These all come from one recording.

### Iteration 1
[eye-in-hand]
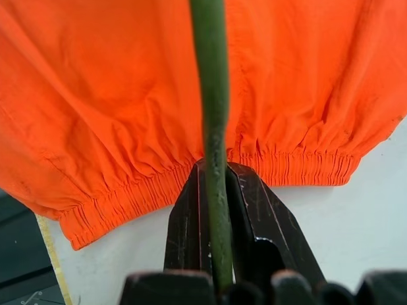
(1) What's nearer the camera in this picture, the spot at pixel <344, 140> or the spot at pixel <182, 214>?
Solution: the spot at pixel <182, 214>
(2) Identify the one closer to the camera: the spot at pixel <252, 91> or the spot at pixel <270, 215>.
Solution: the spot at pixel <270, 215>
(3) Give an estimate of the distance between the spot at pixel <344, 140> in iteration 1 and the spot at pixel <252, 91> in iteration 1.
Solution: 5.4 cm

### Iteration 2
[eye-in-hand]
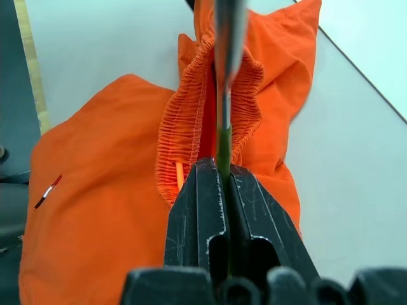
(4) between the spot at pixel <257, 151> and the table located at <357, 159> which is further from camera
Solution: the table located at <357, 159>
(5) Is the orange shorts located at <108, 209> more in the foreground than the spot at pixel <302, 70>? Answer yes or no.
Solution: yes
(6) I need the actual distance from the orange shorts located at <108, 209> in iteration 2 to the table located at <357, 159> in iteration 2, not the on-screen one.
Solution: 25.9 cm
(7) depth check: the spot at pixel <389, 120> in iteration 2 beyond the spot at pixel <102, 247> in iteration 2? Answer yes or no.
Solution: yes
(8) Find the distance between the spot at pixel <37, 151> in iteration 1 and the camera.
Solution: 12.2 cm
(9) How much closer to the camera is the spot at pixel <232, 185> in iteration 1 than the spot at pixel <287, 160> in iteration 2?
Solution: 18.8 cm
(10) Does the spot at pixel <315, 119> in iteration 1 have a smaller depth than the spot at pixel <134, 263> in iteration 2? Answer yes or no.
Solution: yes
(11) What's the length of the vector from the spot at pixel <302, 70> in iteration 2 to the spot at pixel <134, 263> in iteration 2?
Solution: 26.3 cm
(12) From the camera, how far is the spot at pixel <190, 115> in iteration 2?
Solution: 13.6 cm
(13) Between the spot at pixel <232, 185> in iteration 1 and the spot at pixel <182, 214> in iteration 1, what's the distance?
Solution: 1.7 cm
